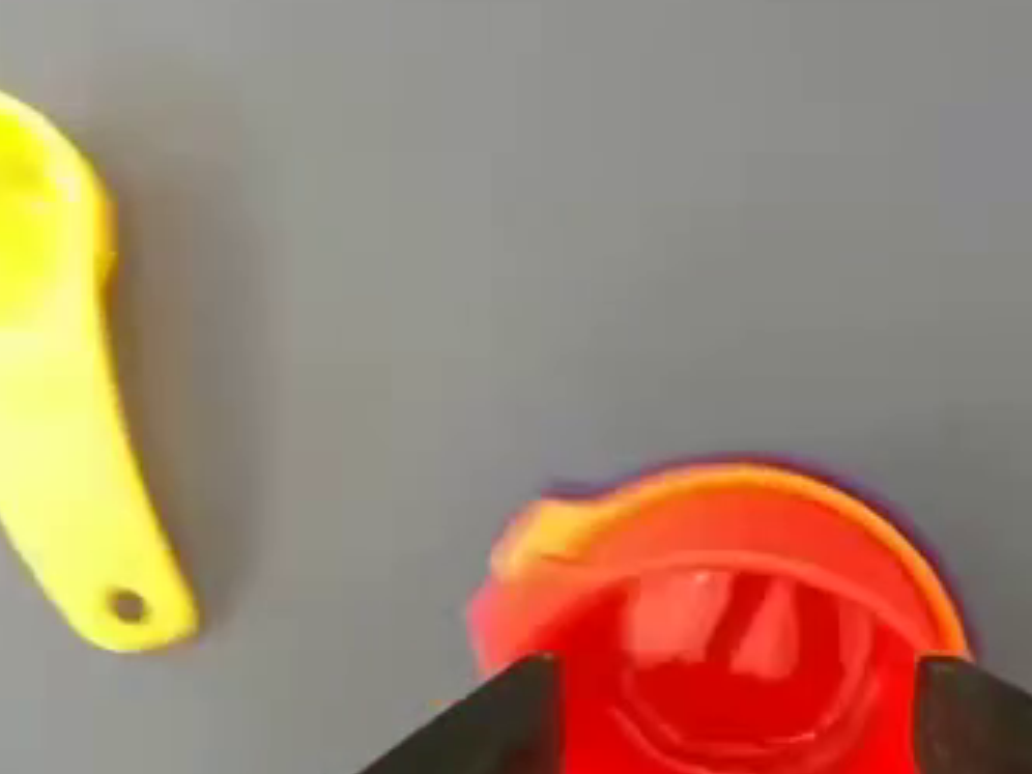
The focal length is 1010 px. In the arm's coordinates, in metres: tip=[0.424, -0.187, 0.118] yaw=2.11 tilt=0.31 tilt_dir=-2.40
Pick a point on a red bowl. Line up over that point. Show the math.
Red bowl: at (728, 676)
Where the gripper would land: (733, 603)
Gap right in the image ~ -0.001 m
Gap up in the image ~ -0.015 m
Image right, in the arm's axes = (cos(yaw), sin(yaw)) = (cos(2.11), sin(2.11)) = (-0.513, 0.858)
Image up, in the arm's axes = (-sin(yaw), cos(yaw)) = (-0.858, -0.513)
Move = gap right * image right + gap up * image up = -0.001 * (-0.513, 0.858) + (-0.015) * (-0.858, -0.513) = (0.013, 0.007) m
New position = tip + move = (0.424, -0.187) + (0.013, 0.007) = (0.437, -0.180) m
Distance to move = sqrt(0.013**2 + 0.007**2) = 0.015 m
Already lined up (within 0.02 m)? 0.015 < 0.02, so yes
